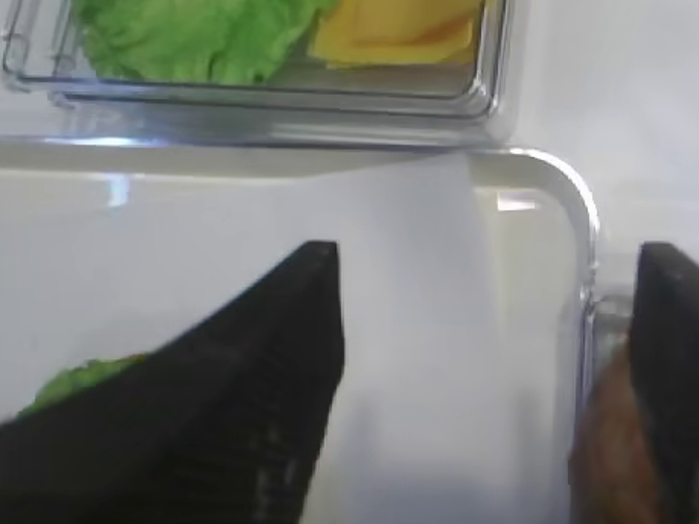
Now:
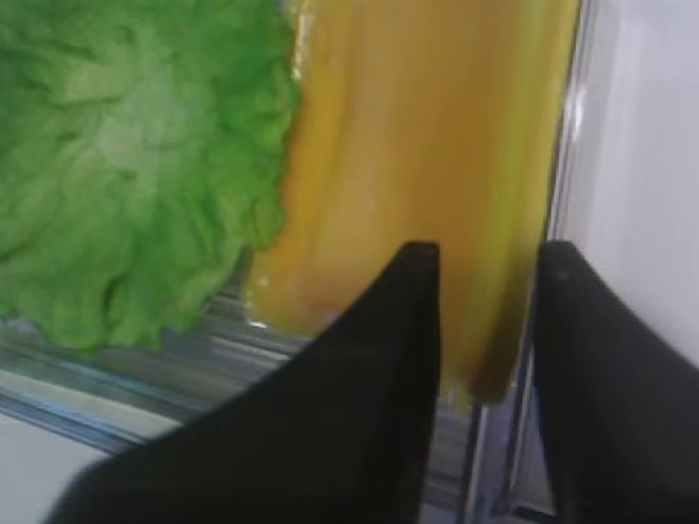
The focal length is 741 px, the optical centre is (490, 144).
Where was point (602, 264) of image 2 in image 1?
[539, 32]
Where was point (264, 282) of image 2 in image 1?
[327, 34]
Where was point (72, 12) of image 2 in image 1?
out of view
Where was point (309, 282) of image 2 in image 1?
[358, 28]
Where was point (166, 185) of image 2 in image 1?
out of view
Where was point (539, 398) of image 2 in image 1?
on the gripper
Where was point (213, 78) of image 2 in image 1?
out of view
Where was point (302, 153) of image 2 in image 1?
out of view
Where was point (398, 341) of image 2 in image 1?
on the gripper
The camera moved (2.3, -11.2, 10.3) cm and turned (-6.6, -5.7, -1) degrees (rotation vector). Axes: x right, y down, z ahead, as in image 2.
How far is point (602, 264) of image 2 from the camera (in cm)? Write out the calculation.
Match in image 1: (539, 32)
Lens distortion: small
Corrected for the turn = (539, 32) rotated by (6.6, 5.7, 1) degrees = (619, -58)
Parallax in y = -58 − 264 = -322 px
Pixels from centre = -58 − 144 = -202 px
Depth = (focal length × move down − pixels from centre × move ahead) ÷ parallax = (741 × (-11.2) − (-202) × 10.3) ÷ (-322) = (-8299.2 − (-2080.6)) ÷ (-322) = -6218.6 ÷ (-322) = 19.3 cm
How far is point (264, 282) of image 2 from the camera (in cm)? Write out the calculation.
Match in image 1: (327, 34)
Lens distortion: small
Corrected for the turn = (327, 34) rotated by (6.6, 5.7, 1) degrees = (403, -55)
Parallax in y = -55 − 282 = -337 px
Pixels from centre = -55 − 144 = -199 px
Depth = (focal length × move down − pixels from centre × move ahead) ÷ parallax = (741 × (-11.2) − (-199) × 10.3) ÷ (-337) = (-8299.2 − (-2049.7)) ÷ (-337) = -6249.5 ÷ (-337) = 18.5 cm
